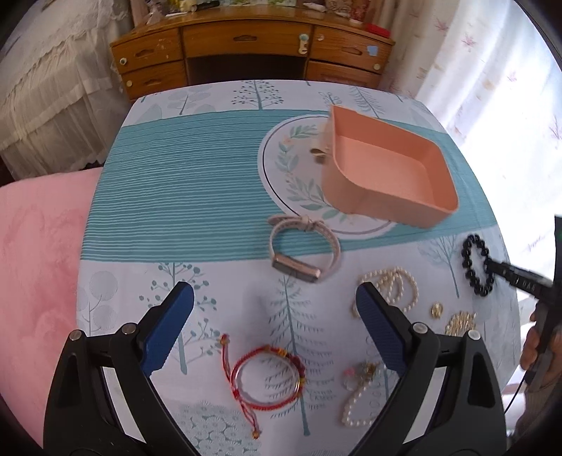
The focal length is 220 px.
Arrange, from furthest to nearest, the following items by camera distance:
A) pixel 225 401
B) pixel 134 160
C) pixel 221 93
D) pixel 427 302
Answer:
pixel 221 93 → pixel 134 160 → pixel 427 302 → pixel 225 401

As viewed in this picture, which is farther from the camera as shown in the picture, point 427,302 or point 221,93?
point 221,93

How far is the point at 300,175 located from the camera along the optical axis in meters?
0.249

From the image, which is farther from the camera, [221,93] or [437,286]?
[221,93]

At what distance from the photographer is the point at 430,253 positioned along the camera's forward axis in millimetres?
214

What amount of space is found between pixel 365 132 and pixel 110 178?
14.26 inches

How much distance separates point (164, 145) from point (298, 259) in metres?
0.235

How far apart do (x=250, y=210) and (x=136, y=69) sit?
3.142ft

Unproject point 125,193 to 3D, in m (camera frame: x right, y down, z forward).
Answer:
(-0.189, -0.035, 0.223)

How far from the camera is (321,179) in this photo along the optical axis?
249 mm

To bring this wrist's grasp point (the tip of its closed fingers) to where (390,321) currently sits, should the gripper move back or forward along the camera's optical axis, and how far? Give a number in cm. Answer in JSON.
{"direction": "back", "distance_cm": 5.6}

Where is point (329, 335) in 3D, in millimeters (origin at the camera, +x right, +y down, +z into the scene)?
(49, 103, 172)

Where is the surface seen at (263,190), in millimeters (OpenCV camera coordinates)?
(-13, -33, 236)

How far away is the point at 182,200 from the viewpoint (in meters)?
0.223

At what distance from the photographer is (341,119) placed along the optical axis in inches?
10.28

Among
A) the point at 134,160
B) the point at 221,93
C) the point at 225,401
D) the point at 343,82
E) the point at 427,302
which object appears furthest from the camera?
the point at 343,82

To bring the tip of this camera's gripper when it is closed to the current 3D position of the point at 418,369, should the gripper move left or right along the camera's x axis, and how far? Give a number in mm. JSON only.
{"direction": "right", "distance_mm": 46}

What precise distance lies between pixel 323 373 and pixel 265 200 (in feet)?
0.601

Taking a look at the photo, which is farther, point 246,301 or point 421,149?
point 421,149

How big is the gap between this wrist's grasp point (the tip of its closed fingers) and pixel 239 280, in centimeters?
7.1

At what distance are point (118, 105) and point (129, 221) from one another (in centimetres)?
100.0

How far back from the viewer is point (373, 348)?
0.165m

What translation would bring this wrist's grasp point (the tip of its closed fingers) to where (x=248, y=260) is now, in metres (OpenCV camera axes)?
(-0.025, 0.003, 0.069)

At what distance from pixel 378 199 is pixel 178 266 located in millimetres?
209

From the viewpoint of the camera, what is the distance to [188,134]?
0.891 feet

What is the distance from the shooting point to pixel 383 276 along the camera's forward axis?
0.653 ft

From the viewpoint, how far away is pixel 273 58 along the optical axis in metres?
0.685
